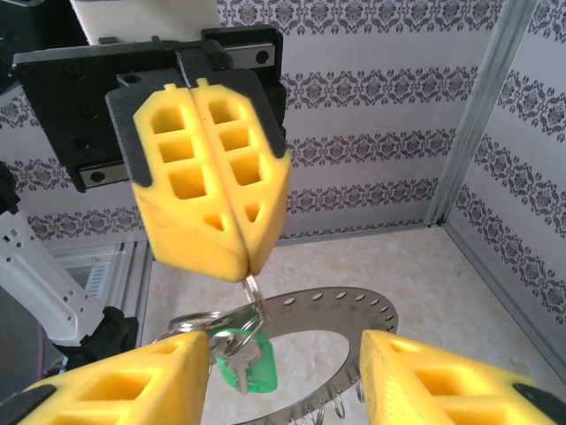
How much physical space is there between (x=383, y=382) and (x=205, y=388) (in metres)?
0.047

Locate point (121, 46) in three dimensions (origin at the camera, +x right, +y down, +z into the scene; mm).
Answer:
(-59, -62, 126)

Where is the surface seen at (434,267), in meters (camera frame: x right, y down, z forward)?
(0.337, 0.115, 0.771)

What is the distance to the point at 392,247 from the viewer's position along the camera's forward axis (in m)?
0.819

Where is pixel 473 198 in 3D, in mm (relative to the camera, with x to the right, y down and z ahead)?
(447, -41, 812)

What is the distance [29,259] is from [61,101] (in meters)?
0.362

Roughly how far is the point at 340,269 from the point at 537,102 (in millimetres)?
487

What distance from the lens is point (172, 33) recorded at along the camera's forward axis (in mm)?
149

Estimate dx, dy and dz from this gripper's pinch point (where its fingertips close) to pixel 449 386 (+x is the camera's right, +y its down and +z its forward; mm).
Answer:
(34, 0, -21)

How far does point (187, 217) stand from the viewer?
0.324ft

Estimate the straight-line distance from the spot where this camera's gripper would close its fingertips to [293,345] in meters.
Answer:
0.568

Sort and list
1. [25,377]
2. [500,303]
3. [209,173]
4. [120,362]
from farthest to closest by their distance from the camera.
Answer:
[500,303] → [25,377] → [209,173] → [120,362]

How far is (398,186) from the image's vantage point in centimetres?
85.8

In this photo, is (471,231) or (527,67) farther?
(471,231)

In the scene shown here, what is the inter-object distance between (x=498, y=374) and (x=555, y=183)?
0.701 metres

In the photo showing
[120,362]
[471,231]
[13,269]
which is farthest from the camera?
[471,231]

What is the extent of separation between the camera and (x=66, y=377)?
0.068 metres

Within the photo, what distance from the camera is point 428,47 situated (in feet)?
2.124

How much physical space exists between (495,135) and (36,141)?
2.965ft

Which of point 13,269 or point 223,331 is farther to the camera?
point 13,269

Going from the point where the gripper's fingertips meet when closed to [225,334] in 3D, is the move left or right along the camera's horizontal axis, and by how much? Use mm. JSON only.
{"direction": "left", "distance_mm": 19}

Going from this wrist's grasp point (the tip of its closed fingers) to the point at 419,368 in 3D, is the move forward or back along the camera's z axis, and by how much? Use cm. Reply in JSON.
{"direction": "back", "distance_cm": 2.3}

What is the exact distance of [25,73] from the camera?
11.3 centimetres

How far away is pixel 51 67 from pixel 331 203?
2.513 feet

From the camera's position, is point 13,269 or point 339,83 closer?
point 13,269

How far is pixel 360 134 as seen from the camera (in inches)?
29.27

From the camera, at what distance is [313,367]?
59.5 centimetres
